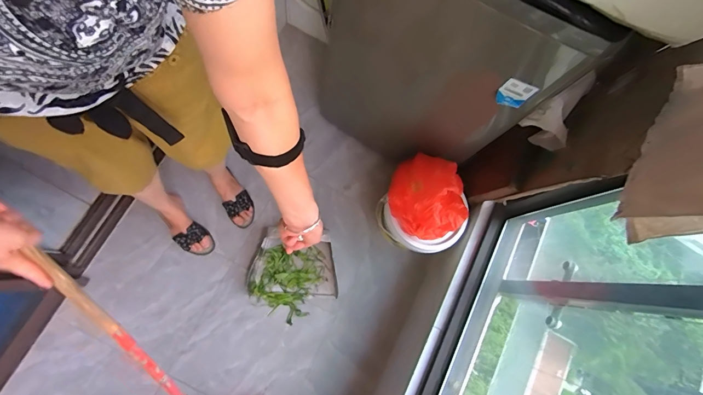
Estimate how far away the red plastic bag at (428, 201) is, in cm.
102.4
